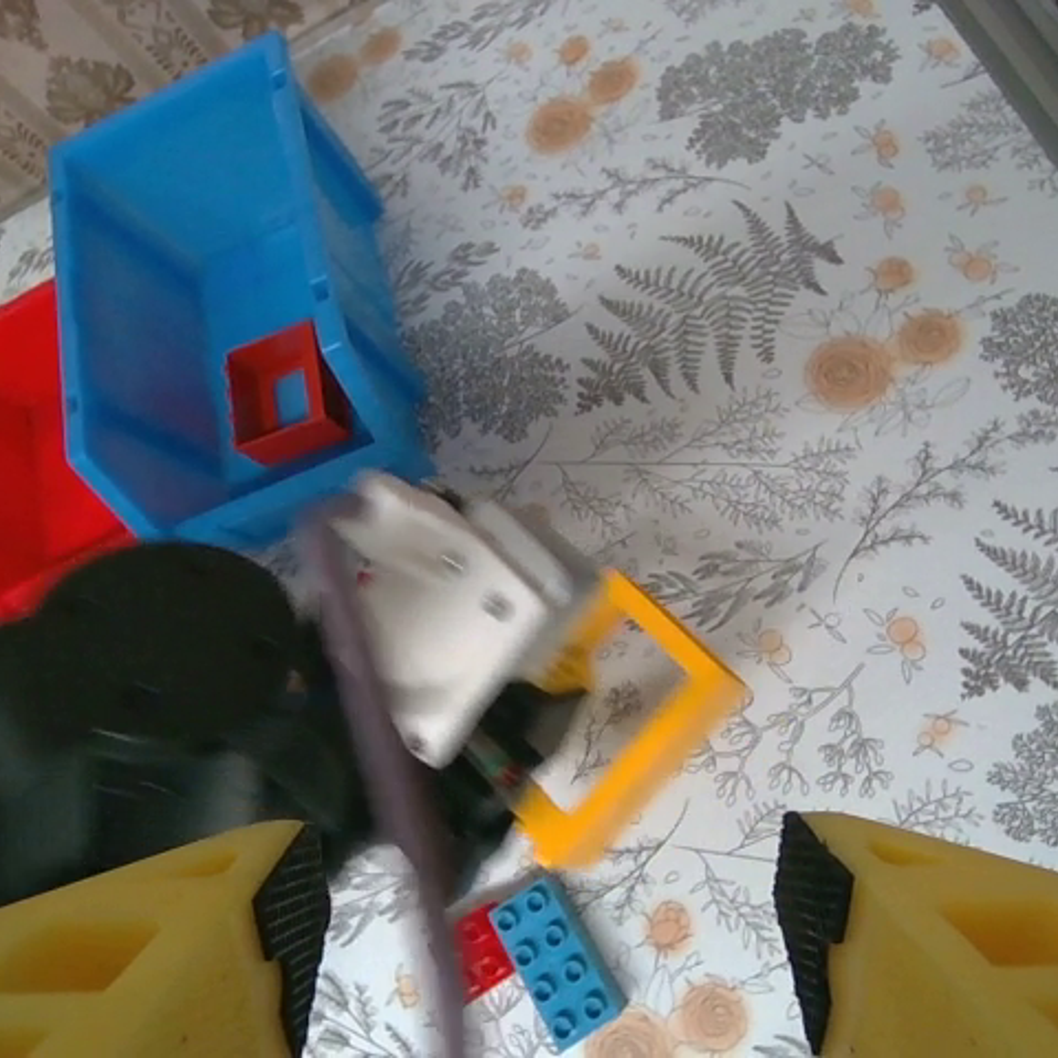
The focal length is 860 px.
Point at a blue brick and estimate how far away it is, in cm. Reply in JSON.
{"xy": [554, 946], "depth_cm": 37.2}
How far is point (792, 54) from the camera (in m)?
0.484
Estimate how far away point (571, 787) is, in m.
0.409
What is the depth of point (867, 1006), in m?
0.071
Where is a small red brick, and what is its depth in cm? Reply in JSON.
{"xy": [479, 953], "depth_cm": 38.9}
